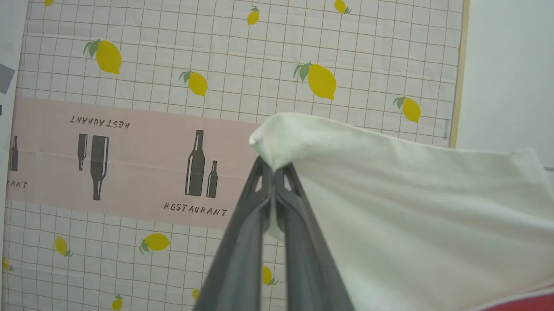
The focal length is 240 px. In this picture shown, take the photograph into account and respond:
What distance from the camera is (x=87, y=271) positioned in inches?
17.41

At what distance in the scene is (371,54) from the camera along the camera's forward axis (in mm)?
449

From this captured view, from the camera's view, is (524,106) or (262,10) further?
(524,106)

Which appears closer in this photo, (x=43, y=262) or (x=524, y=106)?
(x=43, y=262)

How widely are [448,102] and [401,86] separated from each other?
0.119 m

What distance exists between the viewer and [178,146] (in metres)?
0.436

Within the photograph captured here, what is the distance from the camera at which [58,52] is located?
0.434 meters

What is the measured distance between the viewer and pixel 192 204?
444 millimetres

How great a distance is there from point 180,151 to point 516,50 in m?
0.755

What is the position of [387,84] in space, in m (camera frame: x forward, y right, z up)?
(0.454, 0.211, 0.137)

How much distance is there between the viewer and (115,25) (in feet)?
1.374

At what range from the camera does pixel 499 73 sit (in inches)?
20.14

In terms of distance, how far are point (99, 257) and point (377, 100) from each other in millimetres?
619

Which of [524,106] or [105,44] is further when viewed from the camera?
[524,106]

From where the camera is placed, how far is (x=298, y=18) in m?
0.437

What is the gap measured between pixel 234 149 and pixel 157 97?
0.582ft

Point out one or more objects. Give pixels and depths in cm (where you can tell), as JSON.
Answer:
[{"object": "white sleeve", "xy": [414, 211]}, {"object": "lemon screen", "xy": [196, 51], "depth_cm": 43.0}]

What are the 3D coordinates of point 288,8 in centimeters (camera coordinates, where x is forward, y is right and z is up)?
(43.6, 2.2, 27.9)
